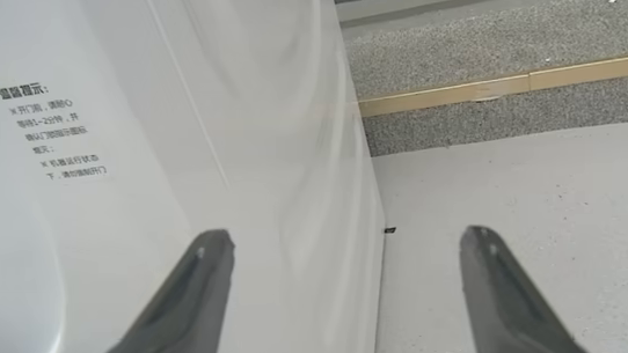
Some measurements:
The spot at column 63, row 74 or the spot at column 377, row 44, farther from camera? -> The spot at column 377, row 44, by depth.
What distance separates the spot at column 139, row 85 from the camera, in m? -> 0.248 meters or so.
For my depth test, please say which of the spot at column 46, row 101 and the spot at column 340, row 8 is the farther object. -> Looks like the spot at column 340, row 8.
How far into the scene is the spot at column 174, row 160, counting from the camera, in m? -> I'd say 0.267 meters.
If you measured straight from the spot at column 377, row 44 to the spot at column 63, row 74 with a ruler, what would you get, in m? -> Close to 0.897 meters.
